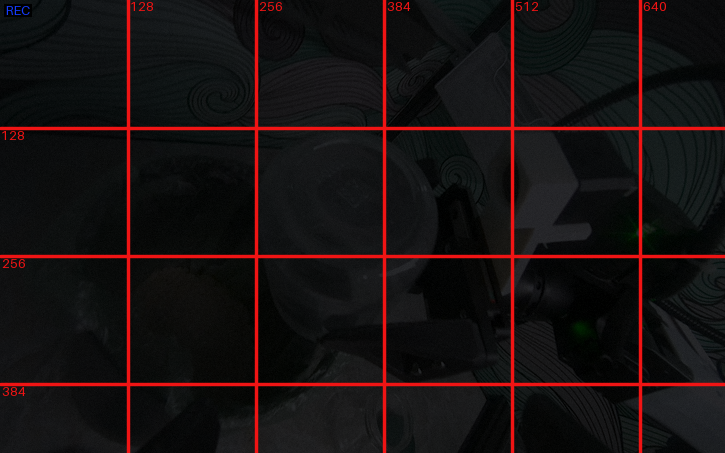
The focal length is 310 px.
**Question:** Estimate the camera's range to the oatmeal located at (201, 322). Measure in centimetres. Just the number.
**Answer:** 37.8

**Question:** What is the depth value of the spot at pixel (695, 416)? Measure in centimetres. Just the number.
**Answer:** 22.0

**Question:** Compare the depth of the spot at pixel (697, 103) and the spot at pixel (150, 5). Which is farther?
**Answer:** spot at pixel (697, 103)

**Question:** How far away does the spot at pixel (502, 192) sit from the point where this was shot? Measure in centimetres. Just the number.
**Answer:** 14.3

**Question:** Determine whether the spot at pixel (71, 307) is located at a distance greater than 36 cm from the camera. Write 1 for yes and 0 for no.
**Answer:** 0

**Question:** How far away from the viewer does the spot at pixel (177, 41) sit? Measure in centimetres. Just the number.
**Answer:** 44.2

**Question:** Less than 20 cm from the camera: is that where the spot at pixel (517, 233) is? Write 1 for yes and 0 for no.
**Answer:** 1

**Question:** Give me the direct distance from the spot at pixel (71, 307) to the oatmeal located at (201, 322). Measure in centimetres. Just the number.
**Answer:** 23.9

